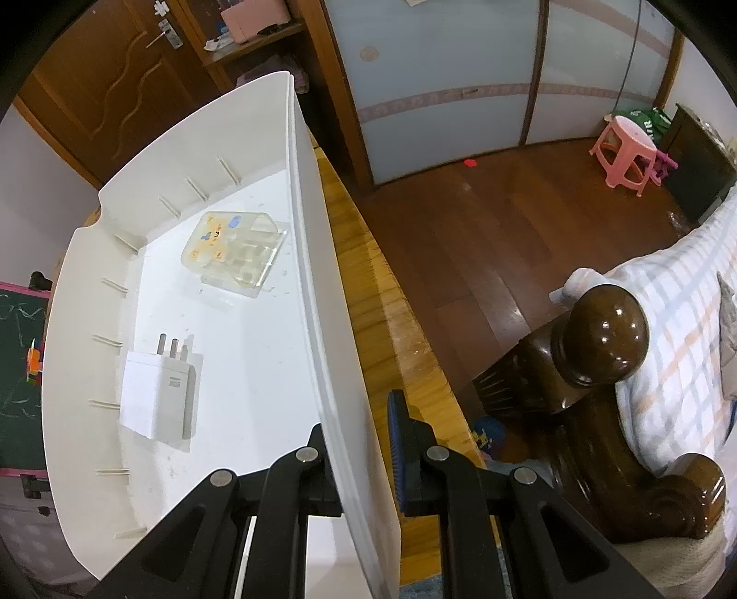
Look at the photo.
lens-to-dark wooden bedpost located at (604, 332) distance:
22.1 centimeters
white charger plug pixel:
(159, 396)
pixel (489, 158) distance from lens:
98.6 centimeters
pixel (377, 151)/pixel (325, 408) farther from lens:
pixel (377, 151)
